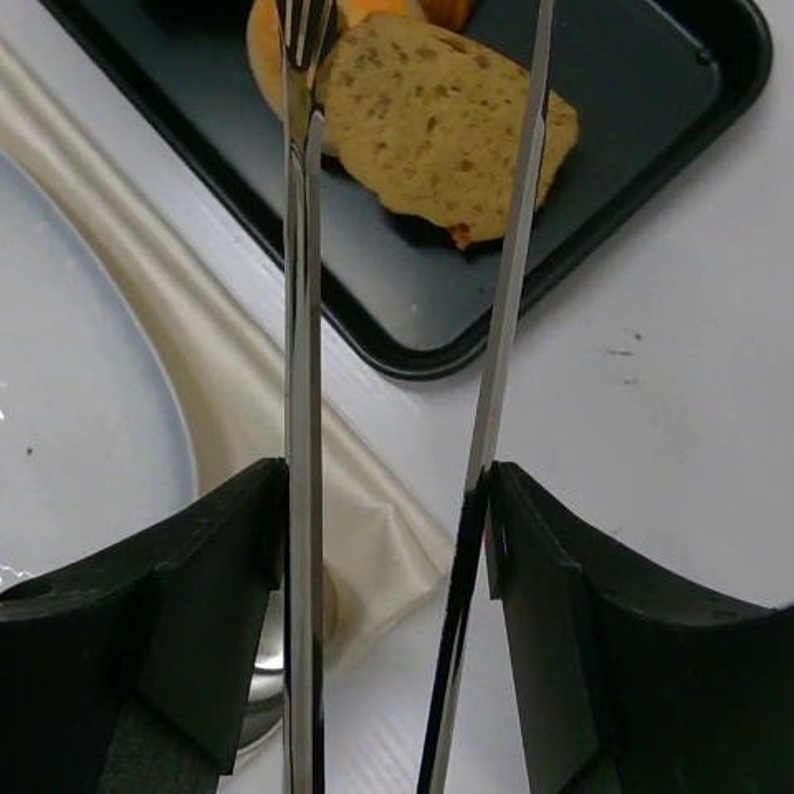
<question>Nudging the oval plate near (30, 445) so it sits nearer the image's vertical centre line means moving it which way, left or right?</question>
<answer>Right</answer>
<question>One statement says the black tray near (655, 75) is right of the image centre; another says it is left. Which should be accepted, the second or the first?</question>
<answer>The first</answer>
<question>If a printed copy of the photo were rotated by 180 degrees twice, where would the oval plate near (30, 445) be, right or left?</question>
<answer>Left</answer>
